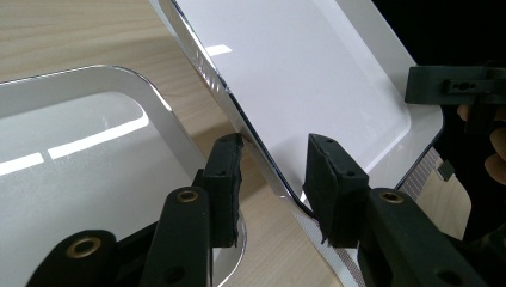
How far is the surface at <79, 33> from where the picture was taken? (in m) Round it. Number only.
0.20
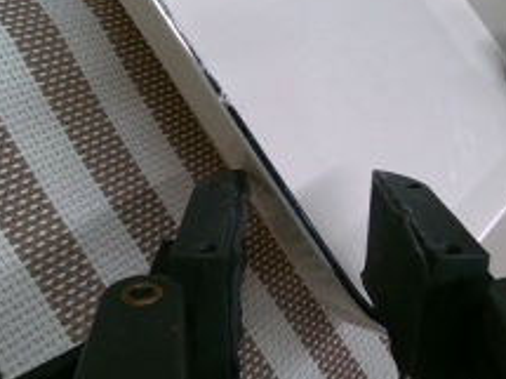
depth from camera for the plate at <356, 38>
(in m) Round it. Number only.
0.16
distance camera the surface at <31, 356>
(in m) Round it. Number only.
0.10
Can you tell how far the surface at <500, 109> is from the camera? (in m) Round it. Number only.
0.19
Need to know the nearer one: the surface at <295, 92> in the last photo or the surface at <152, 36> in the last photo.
surface at <152, 36> in the last photo
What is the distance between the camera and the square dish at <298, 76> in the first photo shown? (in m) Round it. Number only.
0.16
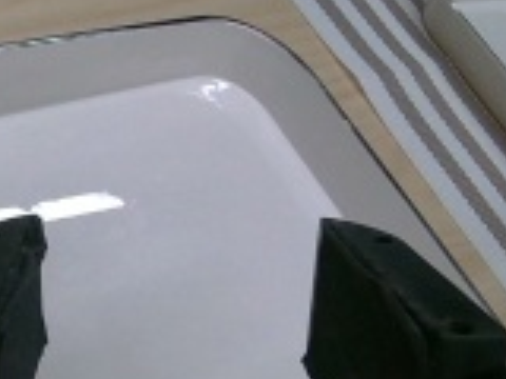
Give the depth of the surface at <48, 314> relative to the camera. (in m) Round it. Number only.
0.15
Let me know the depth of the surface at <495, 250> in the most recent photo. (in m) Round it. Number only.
0.27
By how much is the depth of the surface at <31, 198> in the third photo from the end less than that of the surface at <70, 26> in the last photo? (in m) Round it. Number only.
0.09
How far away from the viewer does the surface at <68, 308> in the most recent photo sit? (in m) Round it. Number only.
0.16
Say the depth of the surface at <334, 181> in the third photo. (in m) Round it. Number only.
0.23
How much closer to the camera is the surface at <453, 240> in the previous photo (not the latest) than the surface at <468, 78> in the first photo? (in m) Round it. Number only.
0.08
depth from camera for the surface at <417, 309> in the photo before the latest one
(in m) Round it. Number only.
0.07
